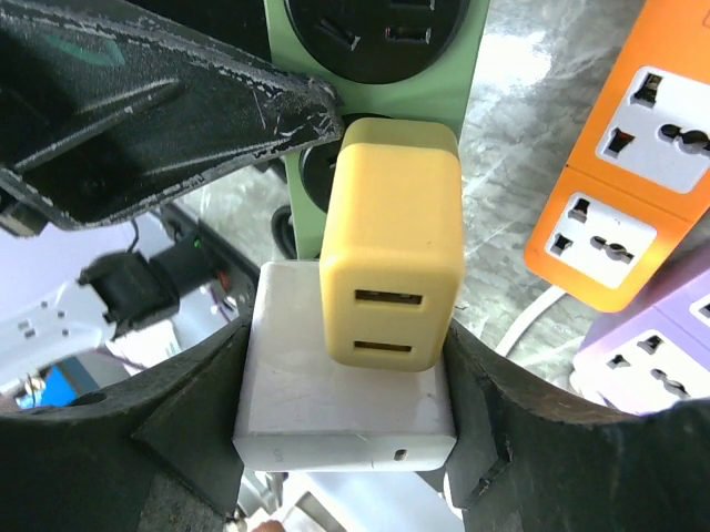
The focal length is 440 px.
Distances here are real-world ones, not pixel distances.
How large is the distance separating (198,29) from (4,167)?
2.33 inches

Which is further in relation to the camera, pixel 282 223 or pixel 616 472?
pixel 282 223

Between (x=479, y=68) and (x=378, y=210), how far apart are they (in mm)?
153

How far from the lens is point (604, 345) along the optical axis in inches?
7.69

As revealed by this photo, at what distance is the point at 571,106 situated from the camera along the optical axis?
18.7cm

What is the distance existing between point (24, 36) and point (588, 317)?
0.252 metres

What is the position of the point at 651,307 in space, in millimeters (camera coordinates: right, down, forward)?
(115, 17, 172)

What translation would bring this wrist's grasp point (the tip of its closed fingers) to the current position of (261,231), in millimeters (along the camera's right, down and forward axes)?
(-99, -52, 293)

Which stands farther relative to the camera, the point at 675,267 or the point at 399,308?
the point at 675,267

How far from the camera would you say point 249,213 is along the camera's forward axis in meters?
0.438

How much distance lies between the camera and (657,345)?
0.184 m

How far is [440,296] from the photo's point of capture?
86 millimetres

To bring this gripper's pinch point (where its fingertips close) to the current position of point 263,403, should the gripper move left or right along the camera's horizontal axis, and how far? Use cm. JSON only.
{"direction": "left", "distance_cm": 1.9}

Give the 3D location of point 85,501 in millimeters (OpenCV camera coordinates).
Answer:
(-37, 32, 57)

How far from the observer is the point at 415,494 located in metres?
0.514

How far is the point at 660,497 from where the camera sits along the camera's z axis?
3.6 cm

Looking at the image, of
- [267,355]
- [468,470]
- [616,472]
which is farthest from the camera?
[267,355]

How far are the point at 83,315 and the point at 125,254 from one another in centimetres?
8.6

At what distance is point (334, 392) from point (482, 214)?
17.0cm

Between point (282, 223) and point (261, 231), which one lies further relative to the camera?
point (261, 231)

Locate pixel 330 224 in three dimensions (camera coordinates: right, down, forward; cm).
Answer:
(-0.7, -0.8, 8.9)

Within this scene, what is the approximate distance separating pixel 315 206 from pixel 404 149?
0.131 feet

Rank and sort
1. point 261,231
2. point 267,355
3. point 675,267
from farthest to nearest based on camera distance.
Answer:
point 261,231 > point 675,267 > point 267,355

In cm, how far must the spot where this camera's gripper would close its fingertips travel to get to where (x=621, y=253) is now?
11.6

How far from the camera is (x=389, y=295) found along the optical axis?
3.55 inches

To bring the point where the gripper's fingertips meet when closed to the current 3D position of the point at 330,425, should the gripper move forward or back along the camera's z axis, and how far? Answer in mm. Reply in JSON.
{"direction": "back", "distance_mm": 48}

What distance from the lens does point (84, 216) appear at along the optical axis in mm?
119
